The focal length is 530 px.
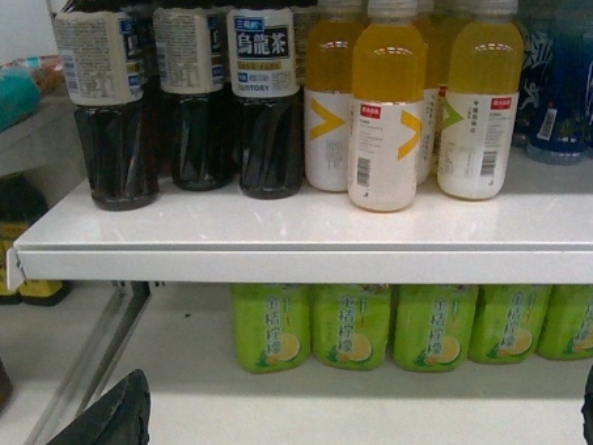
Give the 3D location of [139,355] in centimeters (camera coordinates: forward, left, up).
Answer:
(71.0, 21.5, -18.3)

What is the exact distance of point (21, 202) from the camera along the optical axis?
0.748 m

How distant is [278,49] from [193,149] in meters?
0.132

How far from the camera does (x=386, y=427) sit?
1.886ft

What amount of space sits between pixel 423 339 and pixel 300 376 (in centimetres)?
16.3

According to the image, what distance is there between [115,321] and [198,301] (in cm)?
12.7

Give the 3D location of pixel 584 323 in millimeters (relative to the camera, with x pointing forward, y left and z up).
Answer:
(624, -358, -126)

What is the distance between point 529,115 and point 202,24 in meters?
0.416

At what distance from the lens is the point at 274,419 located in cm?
59.2

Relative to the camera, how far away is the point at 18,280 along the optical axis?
0.452 m

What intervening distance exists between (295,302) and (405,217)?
20.0 centimetres

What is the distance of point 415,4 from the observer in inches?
16.91

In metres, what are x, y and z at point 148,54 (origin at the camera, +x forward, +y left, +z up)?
(0.507, 0.138, 0.157)

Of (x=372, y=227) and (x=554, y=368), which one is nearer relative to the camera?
(x=372, y=227)

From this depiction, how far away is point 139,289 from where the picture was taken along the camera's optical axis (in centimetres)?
88.8

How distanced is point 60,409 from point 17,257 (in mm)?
270

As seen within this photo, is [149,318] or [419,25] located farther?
[149,318]

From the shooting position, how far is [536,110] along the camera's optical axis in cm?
63.0

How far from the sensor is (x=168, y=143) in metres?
0.546

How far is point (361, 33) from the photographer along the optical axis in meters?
0.450

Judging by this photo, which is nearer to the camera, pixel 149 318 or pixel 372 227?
pixel 372 227
